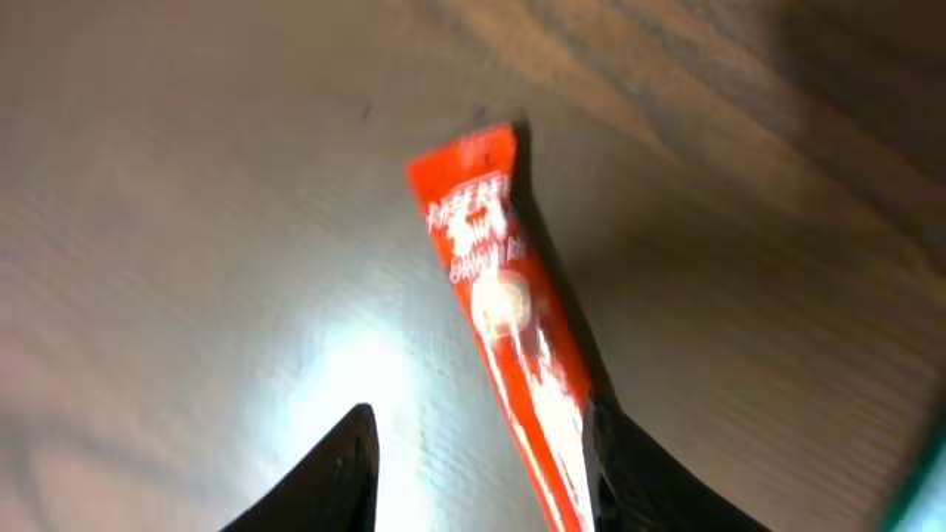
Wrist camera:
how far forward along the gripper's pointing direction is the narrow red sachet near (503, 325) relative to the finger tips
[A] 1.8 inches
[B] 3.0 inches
A
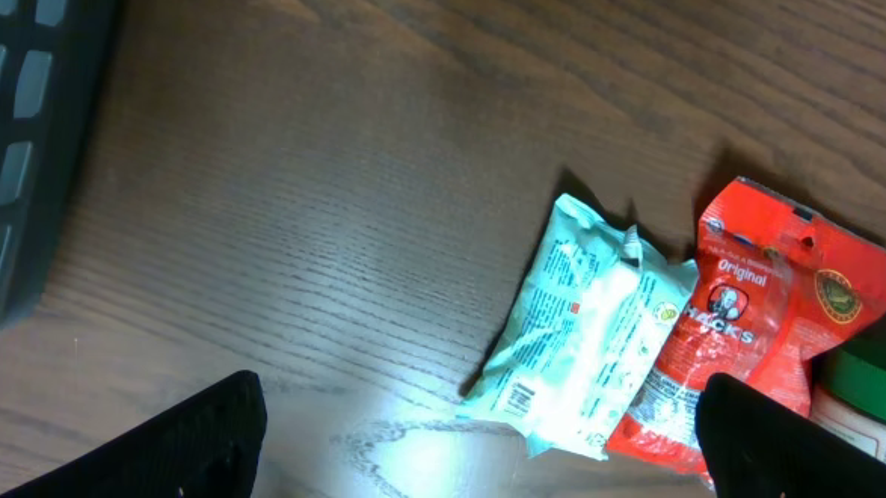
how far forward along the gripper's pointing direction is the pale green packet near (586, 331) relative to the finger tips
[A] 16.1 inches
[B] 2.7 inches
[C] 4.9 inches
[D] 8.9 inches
C
